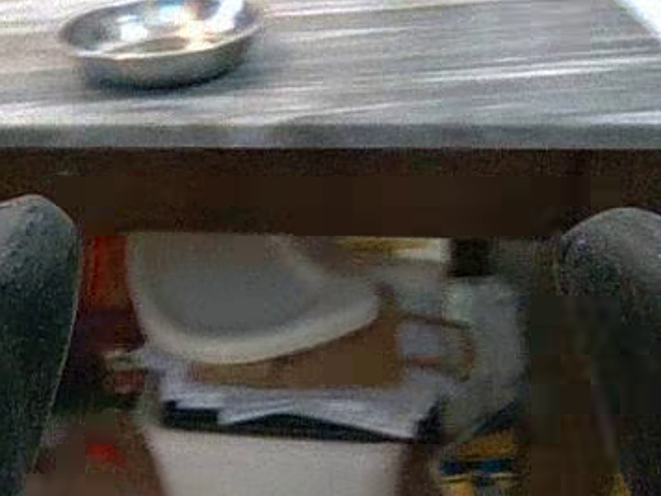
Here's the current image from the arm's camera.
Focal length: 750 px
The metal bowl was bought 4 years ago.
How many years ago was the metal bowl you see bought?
4 years ago
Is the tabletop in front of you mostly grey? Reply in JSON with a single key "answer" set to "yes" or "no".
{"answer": "yes"}
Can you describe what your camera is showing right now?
A shiny metal bowl sits on a grey streaked tabletop, with a blurry clutter of items, including something pale and rounded, underneath and a dark rounded shape at each side.
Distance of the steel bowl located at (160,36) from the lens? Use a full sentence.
The depth of the steel bowl located at (160,36) is 48.6 cm.
